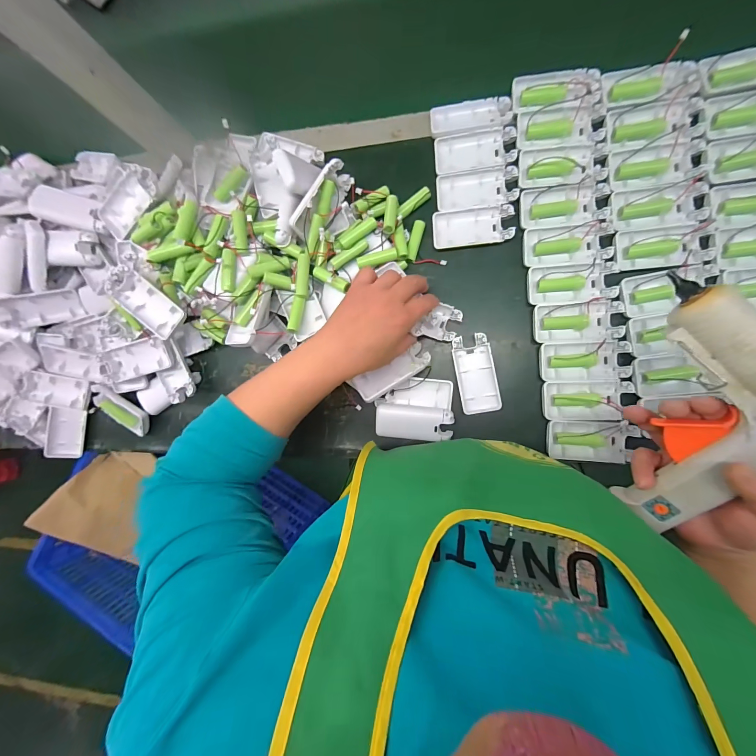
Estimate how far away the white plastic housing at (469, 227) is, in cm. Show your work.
Edge pixels: (433, 237), (515, 227)
Physical span ≈ 10.2 cm
Span in pixels = √((515 − 433)² + (237 − 227)²) = 83 px
Focal length ≈ 320 px
Distance = focal length × physical span / span in pixels = 320 × 10.2 / 83 = 39.3 cm
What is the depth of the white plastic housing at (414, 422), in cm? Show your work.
Edge pixels: (375, 422), (452, 431)
Physical span ≈ 9.7 cm
Span in pixels = √((452 − 375)² + (431 − 422)²) = 78 px
Distance = focal length × physical span / span in pixels = 320 × 9.7 / 78 = 39.8 cm
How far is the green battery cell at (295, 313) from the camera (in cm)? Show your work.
Edge pixels: (300, 295), (292, 332)
Physical span ≈ 4.5 cm
Span in pixels = √((300 − 292)² + (332 − 295)²) = 38 px
Distance = focal length × physical span / span in pixels = 320 × 4.5 / 38 = 37.9 cm
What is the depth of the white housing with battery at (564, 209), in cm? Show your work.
Edge pixels: (519, 201), (609, 193)
Physical span ≈ 10.6 cm
Span in pixels = √((609 − 519)² + (201 − 193)²) = 90 px
Distance = focal length × physical span / span in pixels = 320 × 10.6 / 90 = 37.7 cm
